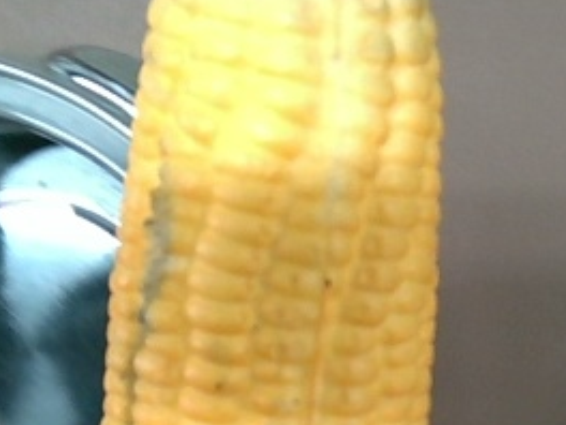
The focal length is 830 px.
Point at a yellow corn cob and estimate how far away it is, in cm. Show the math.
Location: (275, 280)
Edge pixels: (107, 390), (426, 407)
Span in pixels = √((426 - 107)² + (407 - 390)²) = 319 px
Actual span ≈ 4.4 cm
Depth = focal length × actual span / span in pixels = 830 × 4.4 / 319 = 11.4 cm
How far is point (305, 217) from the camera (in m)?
0.105
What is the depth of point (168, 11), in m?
0.106
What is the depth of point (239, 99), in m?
0.103
